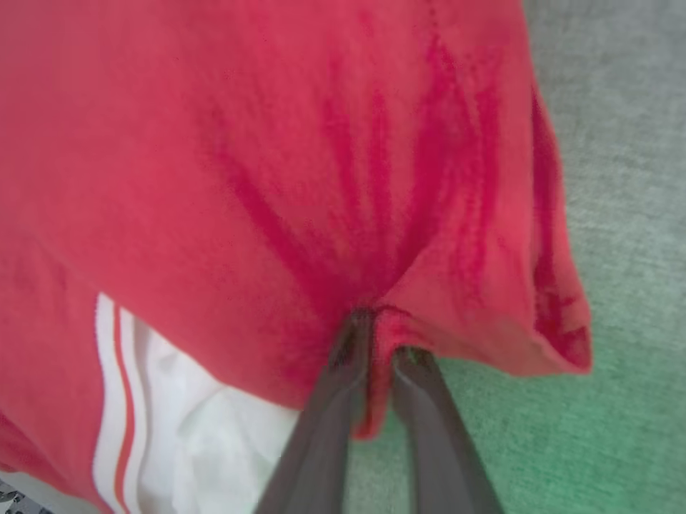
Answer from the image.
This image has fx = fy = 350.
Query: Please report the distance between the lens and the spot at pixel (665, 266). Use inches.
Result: 2.5
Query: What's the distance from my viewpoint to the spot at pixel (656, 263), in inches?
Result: 2.5
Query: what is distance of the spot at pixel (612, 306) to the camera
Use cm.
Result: 6.8
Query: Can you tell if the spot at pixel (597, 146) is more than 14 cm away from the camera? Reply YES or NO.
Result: NO.
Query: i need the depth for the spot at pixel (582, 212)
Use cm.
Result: 6.7
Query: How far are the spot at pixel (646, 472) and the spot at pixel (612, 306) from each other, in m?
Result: 0.040
